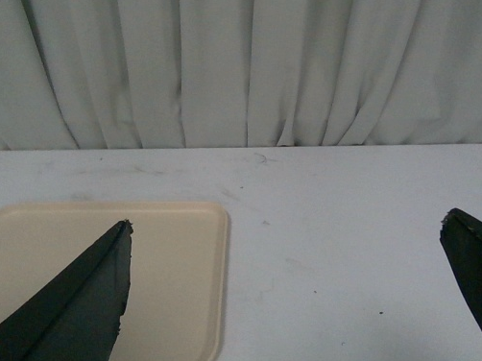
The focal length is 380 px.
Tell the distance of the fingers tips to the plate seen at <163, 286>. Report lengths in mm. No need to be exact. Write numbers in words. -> three hundred thirty-six millimetres
